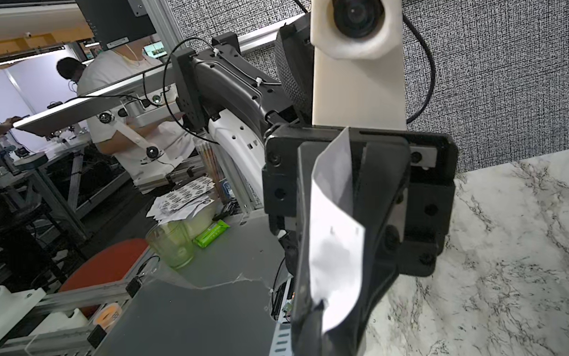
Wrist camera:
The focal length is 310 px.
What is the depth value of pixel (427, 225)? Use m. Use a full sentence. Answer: Pixel (427, 225) is at a depth of 0.158 meters.
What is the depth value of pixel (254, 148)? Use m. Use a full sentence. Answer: Pixel (254, 148) is at a depth of 0.459 meters.
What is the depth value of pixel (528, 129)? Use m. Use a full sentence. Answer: Pixel (528, 129) is at a depth of 0.658 meters.
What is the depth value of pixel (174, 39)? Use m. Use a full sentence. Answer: Pixel (174, 39) is at a depth of 0.736 meters.
